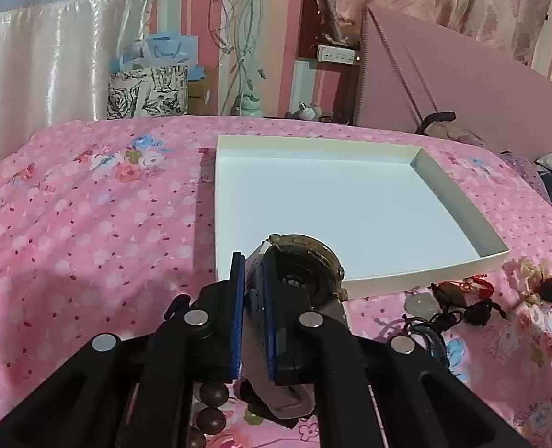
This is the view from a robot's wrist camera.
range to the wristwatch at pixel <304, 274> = 12.7 centimetres
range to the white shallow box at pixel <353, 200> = 36.0 centimetres
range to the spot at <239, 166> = 38.2 centimetres
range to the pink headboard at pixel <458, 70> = 97.1 centimetres
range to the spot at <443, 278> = 26.1 centimetres
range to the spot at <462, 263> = 25.1 centimetres
